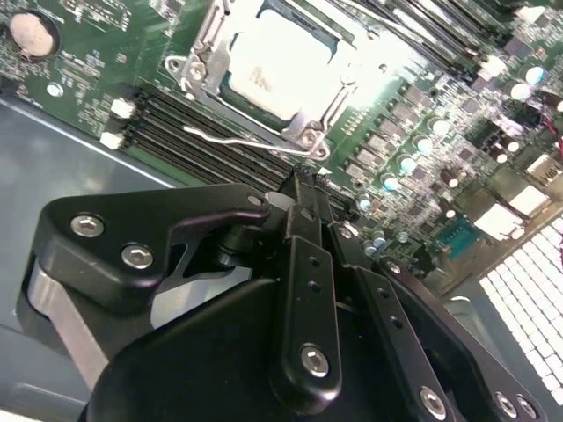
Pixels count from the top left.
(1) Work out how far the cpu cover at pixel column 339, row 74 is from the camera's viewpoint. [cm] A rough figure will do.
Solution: 18 cm
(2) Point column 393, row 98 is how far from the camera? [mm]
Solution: 187 mm
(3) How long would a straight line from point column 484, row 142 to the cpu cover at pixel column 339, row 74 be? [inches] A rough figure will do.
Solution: 4 in
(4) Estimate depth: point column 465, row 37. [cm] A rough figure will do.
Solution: 17 cm
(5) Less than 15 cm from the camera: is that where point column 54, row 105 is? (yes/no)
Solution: no
